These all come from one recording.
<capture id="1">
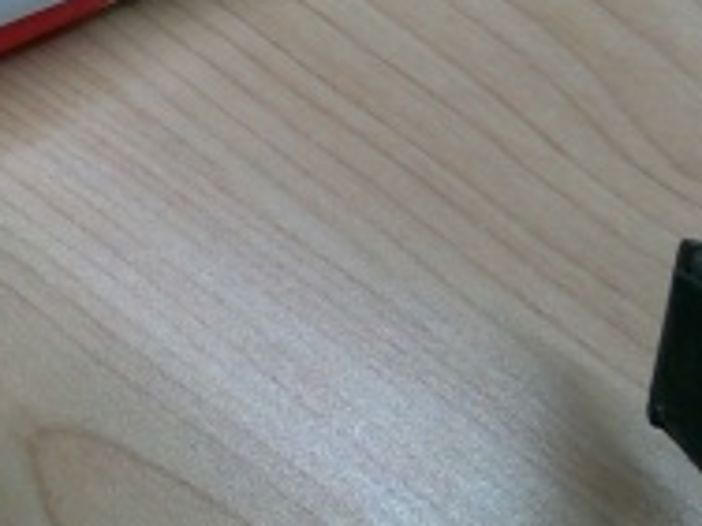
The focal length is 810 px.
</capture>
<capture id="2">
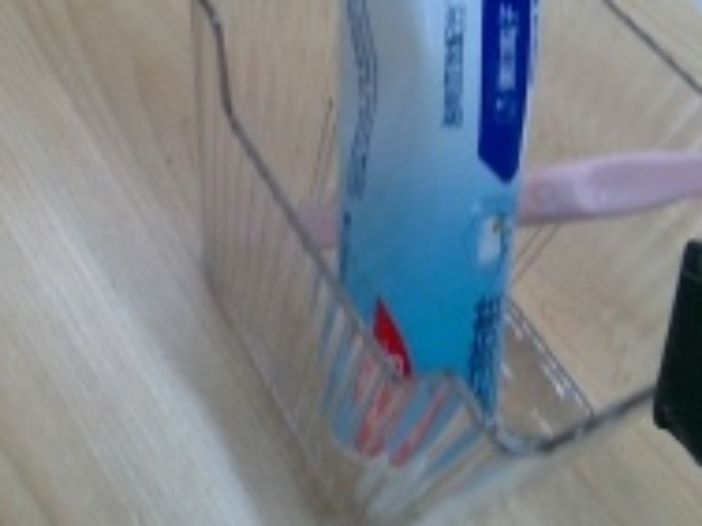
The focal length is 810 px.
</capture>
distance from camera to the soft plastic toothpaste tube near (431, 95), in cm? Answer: around 15.6 centimeters
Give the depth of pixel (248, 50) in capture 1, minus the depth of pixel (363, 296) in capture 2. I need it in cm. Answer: -3.8 centimeters
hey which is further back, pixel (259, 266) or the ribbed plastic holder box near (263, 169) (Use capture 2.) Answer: pixel (259, 266)
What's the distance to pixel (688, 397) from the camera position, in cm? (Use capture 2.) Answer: around 9.5 centimeters
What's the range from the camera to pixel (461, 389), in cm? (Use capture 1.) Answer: around 11.6 centimeters
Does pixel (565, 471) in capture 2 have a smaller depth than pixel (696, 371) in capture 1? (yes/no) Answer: no
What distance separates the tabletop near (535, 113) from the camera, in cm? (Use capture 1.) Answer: around 13.8 centimeters
